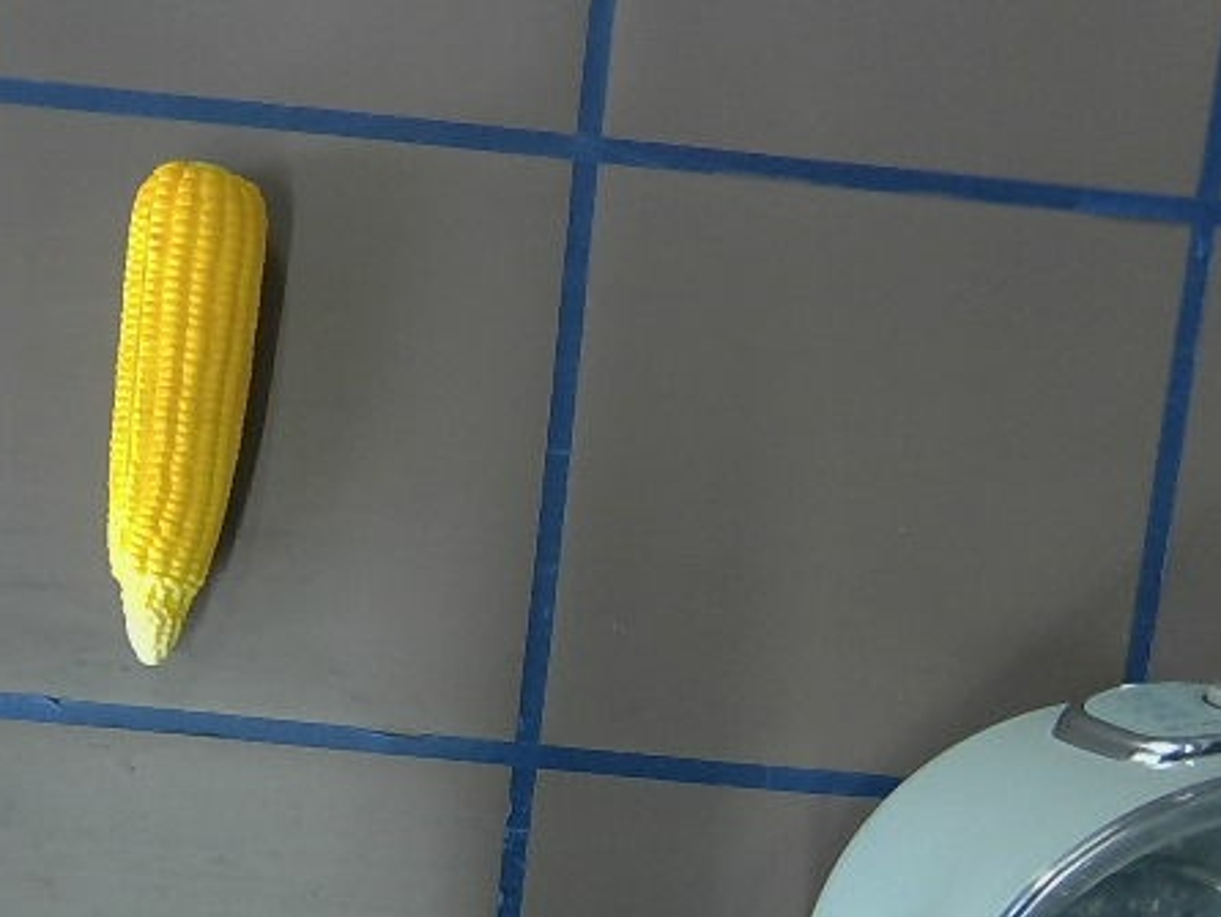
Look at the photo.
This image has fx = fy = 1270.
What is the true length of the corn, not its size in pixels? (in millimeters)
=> Around 184 mm.
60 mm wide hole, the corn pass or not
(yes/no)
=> Yes.
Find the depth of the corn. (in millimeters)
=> Around 452 mm.
